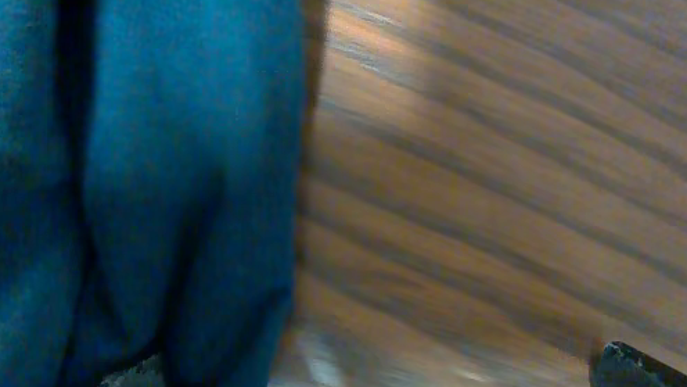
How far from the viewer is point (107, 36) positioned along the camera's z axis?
0.094 metres

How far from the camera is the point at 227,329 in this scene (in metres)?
0.096

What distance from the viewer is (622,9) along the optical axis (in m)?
0.087

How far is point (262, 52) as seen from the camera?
0.303 feet

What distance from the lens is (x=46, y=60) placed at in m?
0.093

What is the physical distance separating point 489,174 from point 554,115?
0.018 metres

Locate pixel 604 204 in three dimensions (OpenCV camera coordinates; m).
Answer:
(0.055, 0.002, 0.091)

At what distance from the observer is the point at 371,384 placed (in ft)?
0.328

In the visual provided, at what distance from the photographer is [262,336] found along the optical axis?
0.096m

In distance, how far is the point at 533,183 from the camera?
0.302 feet

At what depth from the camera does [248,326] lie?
97mm

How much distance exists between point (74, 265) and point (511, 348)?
0.309 ft

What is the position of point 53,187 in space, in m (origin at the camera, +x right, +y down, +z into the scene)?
(-0.057, -0.001, 0.094)

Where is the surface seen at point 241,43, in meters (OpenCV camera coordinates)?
(-0.020, -0.030, 0.092)

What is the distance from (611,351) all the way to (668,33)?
0.215ft

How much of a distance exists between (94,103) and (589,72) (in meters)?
0.100

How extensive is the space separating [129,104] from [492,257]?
0.081m

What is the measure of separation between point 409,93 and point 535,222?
38 millimetres
